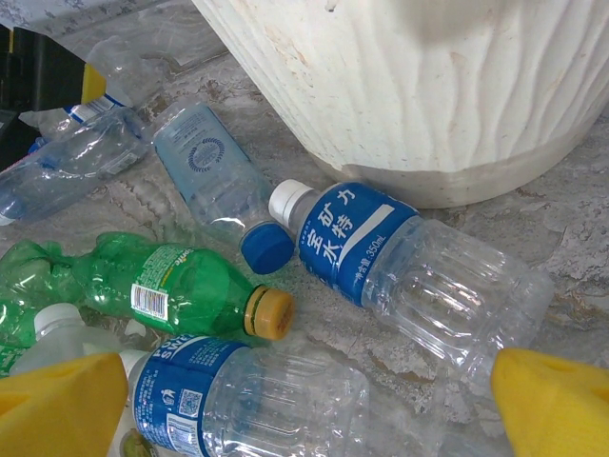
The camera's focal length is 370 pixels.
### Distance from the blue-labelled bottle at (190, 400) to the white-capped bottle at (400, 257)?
127 millimeters

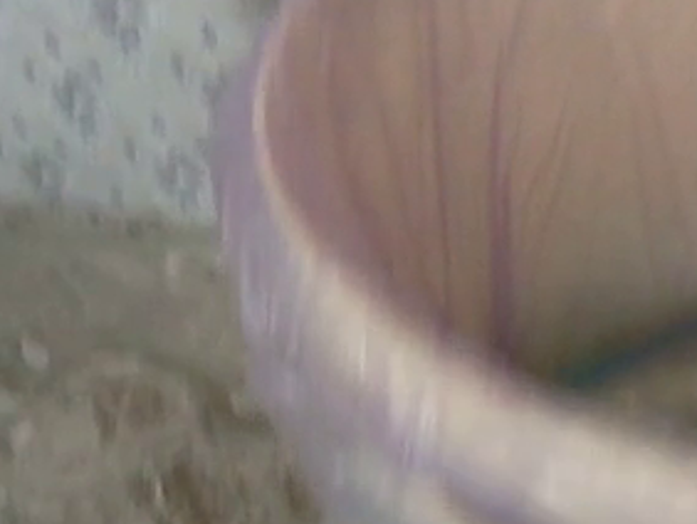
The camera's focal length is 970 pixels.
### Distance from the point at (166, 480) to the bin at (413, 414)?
391 millimeters

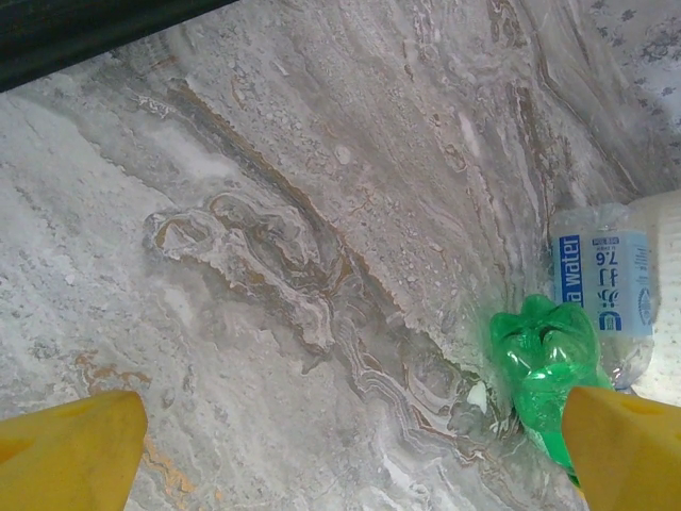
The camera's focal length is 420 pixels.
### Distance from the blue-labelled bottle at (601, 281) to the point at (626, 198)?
196 millimeters

